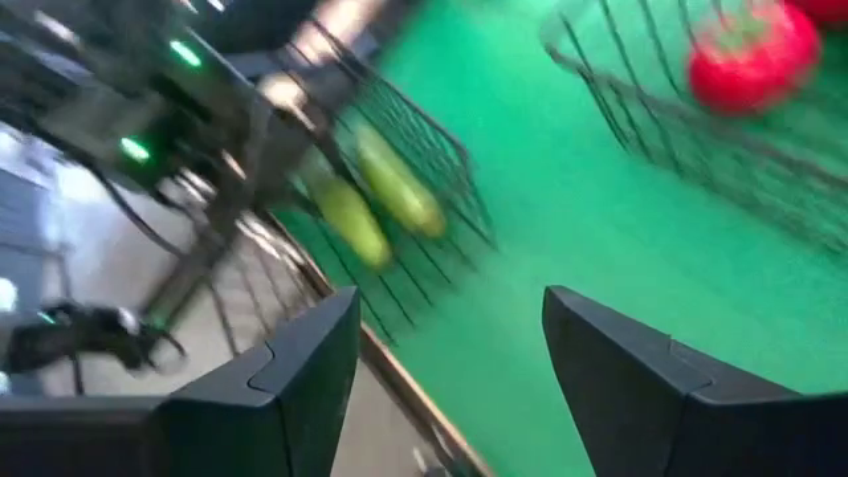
If the red tomato at (755, 52) were knocked straight sideways toward the farther of the photo's left and right edges, which edge would it head for, right or left?
[a] right
[b] left
-> [b] left
Seen from the camera, is the motion left or right when the hand shifts sideways from where the red tomato at (755, 52) is to where the cucumber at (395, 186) is?
[a] right
[b] left
-> [b] left
Taking image rows numbered from the top, is the row of the cucumber minus the row of the red tomato at (755, 52) positive or negative?
[a] positive
[b] negative
-> [a] positive
Which word, right or left, makes 'the cucumber is not to the ___ of the gripper' false from the camera's view?
[a] left
[b] right
-> [a] left
